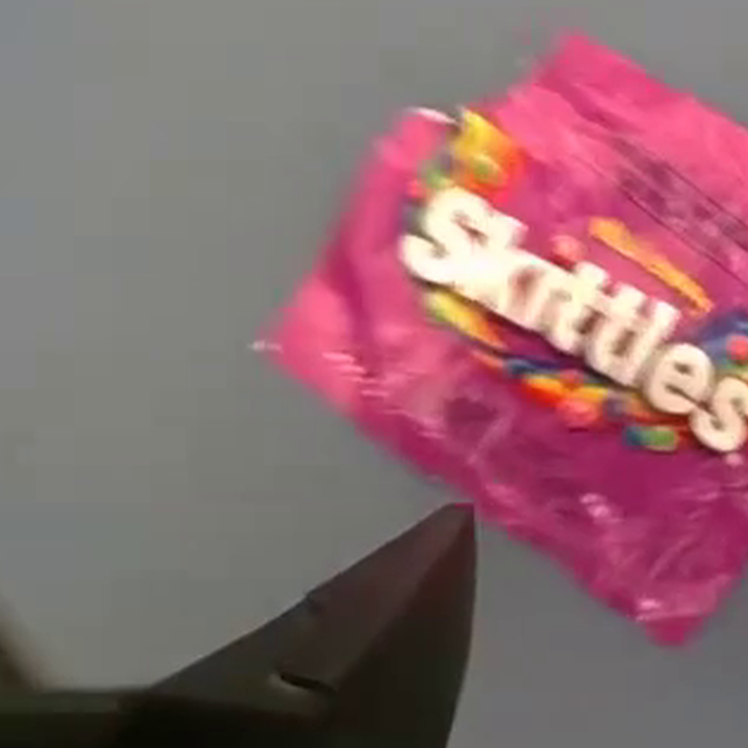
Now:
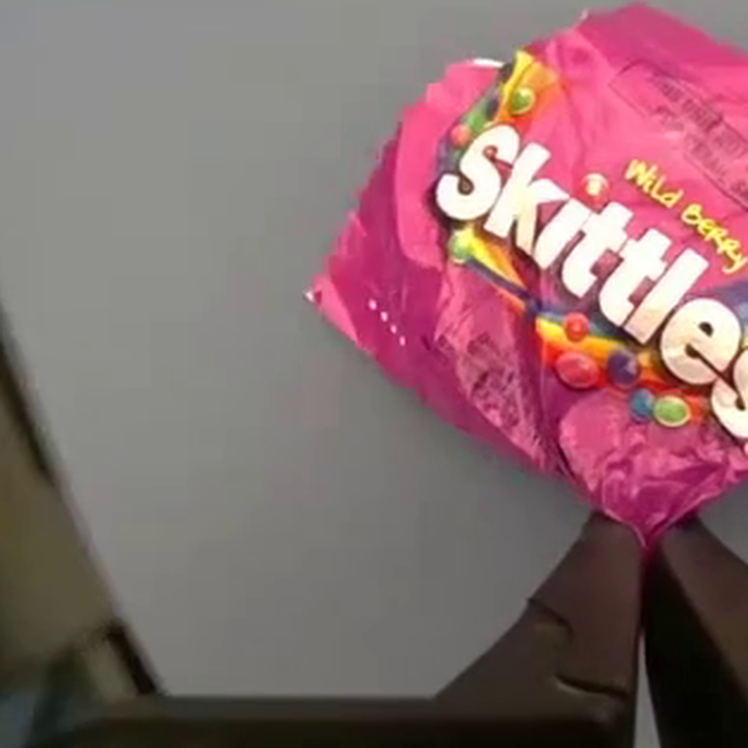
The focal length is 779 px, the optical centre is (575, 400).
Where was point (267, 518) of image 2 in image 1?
[19, 354]
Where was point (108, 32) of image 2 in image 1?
out of view
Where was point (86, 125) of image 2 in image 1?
out of view
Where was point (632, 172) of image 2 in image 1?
moved
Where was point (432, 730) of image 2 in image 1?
on the gripper
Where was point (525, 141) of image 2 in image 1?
moved
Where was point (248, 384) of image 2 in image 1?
out of view
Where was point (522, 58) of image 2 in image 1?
moved
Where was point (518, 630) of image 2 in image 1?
on the gripper
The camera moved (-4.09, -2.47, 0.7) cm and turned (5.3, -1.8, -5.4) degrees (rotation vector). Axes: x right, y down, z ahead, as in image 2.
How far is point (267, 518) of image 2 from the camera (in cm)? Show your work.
Same point in image 1: (19, 354)
Lens distortion: small
Corrected for the turn = (19, 354) rotated by (-5.3, 1.8, 5.4) degrees = (61, 377)
Disparity in x = 61 - 267 = -206 px
Pixels from centre = 61 - 575 = -514 px
Depth = (focal length * move right - pixels from centre * move ahead) / disparity = (779 * (-4.09) - (-514) * 0.7) / (-206) = (-3186.11 - (-359.8)) / (-206) = -2826.31 / (-206) = 13.7 cm
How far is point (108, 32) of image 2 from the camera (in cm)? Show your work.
Same point in image 1: out of view, so can't triangulate
Depth by eye ~ 13.4 cm
